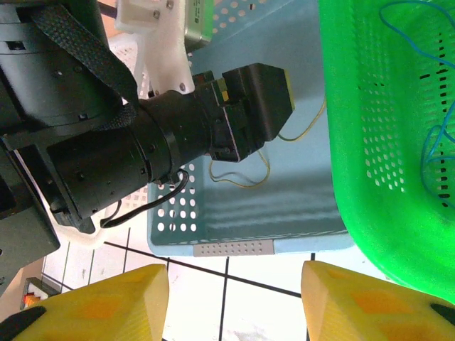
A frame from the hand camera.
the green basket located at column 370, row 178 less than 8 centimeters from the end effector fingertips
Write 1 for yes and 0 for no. 0
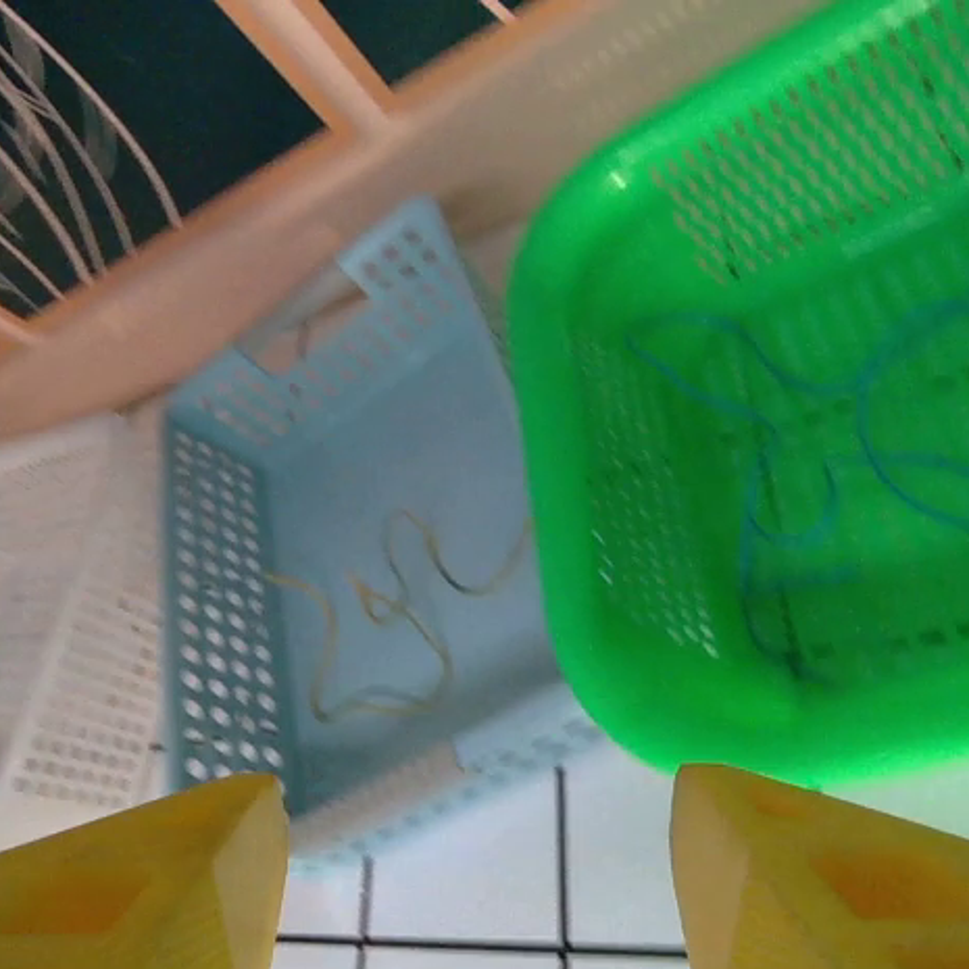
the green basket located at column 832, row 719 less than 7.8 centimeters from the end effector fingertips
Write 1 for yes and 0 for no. 0
